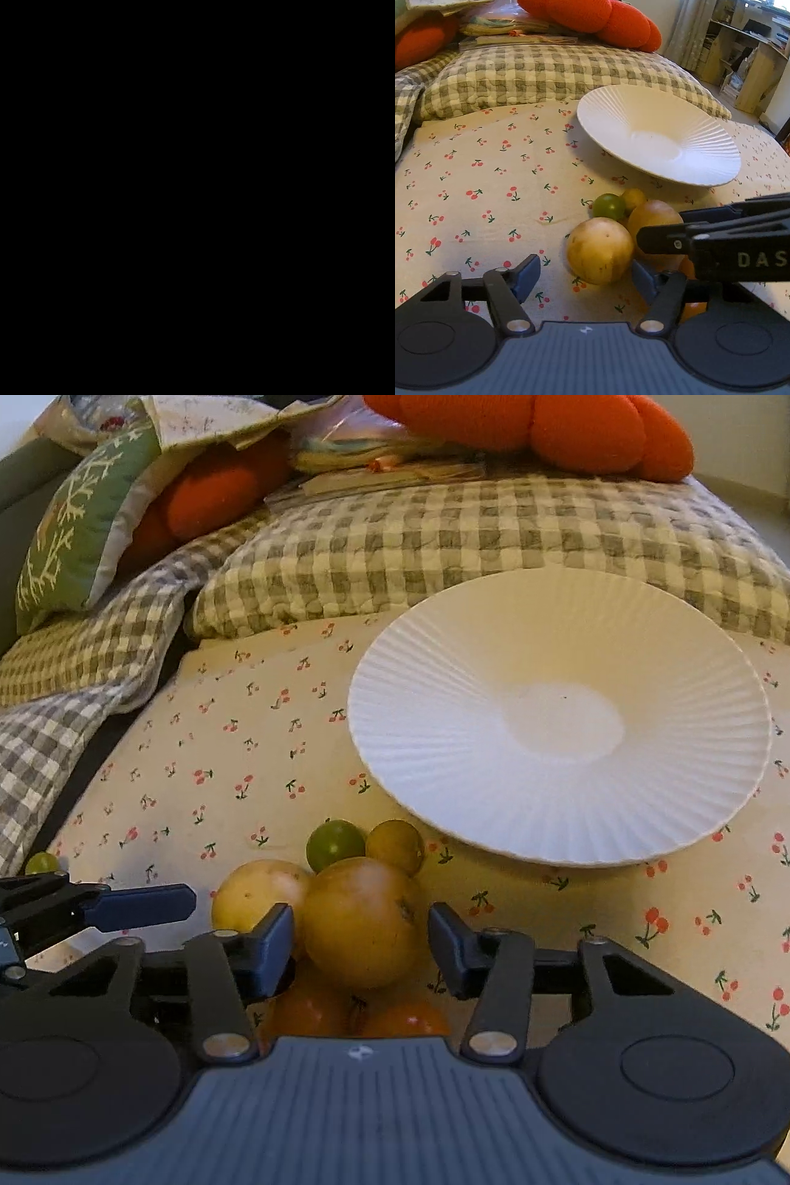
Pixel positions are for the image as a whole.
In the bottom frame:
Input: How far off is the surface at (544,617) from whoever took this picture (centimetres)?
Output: 25.3 cm
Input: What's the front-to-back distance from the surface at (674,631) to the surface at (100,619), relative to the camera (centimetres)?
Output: 17.9 cm
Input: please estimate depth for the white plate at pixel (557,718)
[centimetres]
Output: 23.2 cm
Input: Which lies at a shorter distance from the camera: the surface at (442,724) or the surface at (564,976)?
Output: the surface at (564,976)
